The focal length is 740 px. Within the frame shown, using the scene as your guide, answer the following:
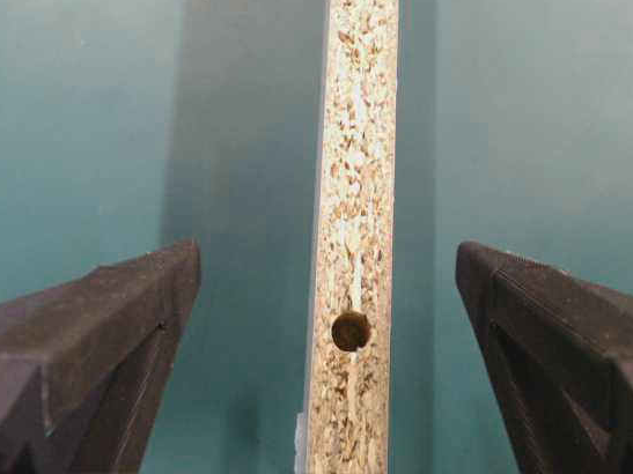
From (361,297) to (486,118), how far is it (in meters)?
0.088

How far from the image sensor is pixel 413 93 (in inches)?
8.04

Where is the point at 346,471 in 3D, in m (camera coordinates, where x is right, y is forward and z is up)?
(0.005, 0.129, -0.041)

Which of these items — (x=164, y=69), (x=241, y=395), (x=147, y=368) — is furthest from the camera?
(x=164, y=69)

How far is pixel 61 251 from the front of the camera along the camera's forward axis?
188 mm

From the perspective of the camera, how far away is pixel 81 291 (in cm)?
10.8

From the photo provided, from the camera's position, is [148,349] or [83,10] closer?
[148,349]

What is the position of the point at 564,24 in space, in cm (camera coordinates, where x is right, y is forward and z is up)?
(7.1, 21.2, 6.1)

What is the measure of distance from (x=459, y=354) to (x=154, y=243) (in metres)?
0.083

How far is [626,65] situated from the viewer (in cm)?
21.0

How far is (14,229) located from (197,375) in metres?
0.061

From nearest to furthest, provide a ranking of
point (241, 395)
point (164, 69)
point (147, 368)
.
point (147, 368)
point (241, 395)
point (164, 69)

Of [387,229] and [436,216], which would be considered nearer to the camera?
[387,229]

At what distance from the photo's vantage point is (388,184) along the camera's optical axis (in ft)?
0.471

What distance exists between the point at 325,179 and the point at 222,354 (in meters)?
0.063

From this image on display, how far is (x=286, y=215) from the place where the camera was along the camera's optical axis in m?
0.193

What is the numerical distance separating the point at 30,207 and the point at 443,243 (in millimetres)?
108

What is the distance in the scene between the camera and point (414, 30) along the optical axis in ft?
0.685

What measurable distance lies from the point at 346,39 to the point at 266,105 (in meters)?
0.054

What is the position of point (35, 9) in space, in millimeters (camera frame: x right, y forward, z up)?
(-79, 204, 64)

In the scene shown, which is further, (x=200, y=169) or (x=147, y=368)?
(x=200, y=169)

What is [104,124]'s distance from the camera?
0.646ft

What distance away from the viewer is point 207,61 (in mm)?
203
